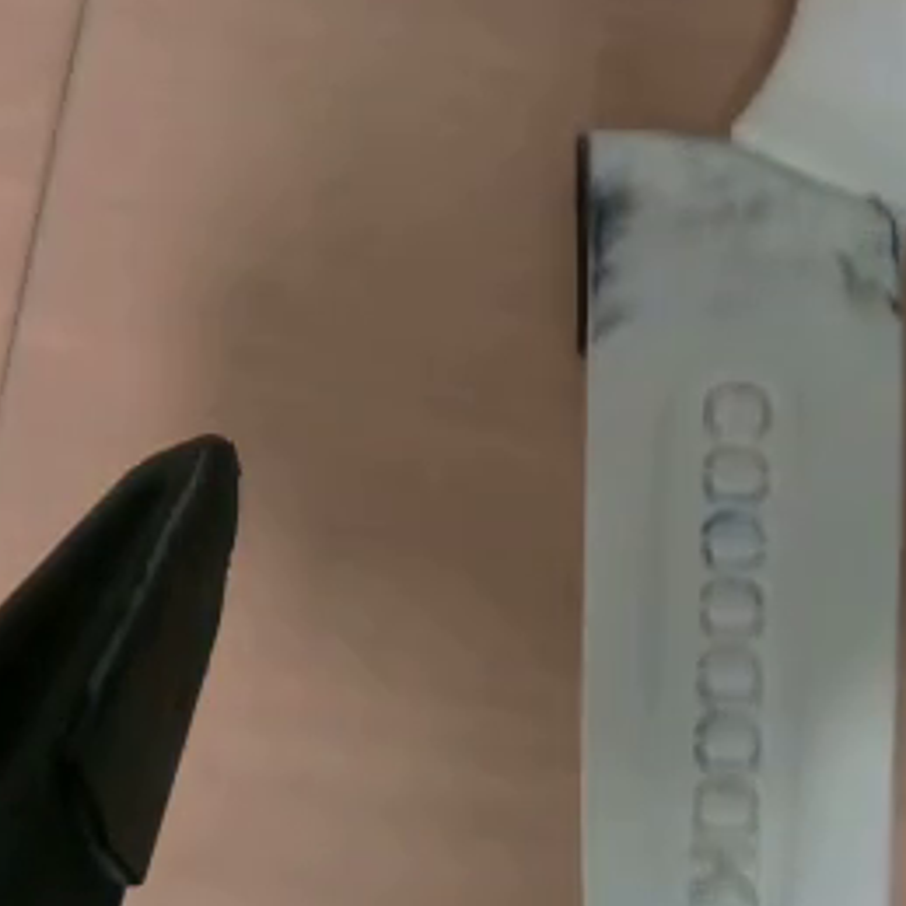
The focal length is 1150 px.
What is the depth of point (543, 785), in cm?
16.9
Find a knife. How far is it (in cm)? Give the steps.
Pixel: (746, 229)
Endpoints: (589, 473), (902, 503)
Size in pixels = sqrt((902 - 589)^2 + (503 - 473)^2) = 314 px
Real size ≈ 4.4 cm
Distance from the camera = focal length * real size / size in pixels = 1150 * 4.4 / 314 = 16.1 cm
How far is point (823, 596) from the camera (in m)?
0.160
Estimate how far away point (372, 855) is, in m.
0.168
